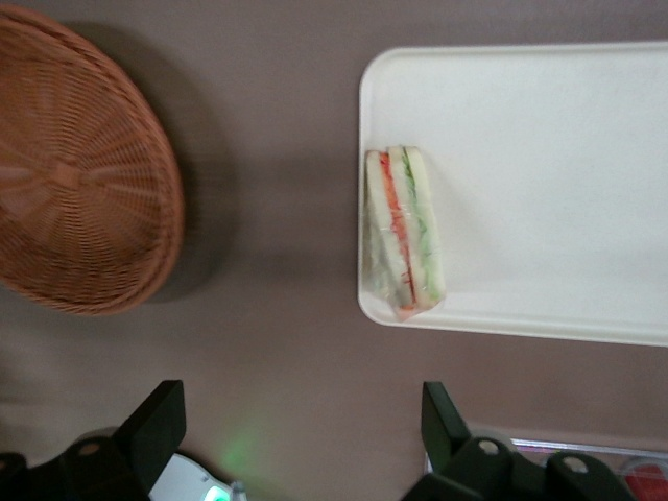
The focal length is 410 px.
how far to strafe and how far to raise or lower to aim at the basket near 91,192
0.244 meters to the left, 0.075 meters up.
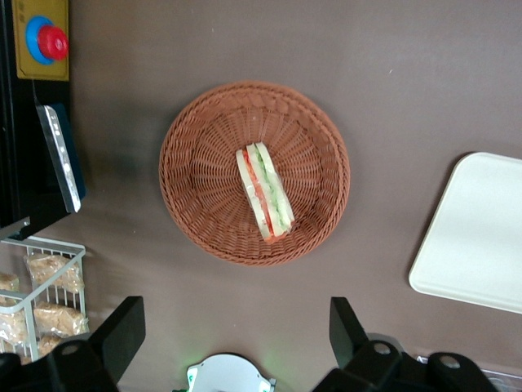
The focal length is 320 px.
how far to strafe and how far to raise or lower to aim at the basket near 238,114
0.024 meters to the left, 0.128 meters up.
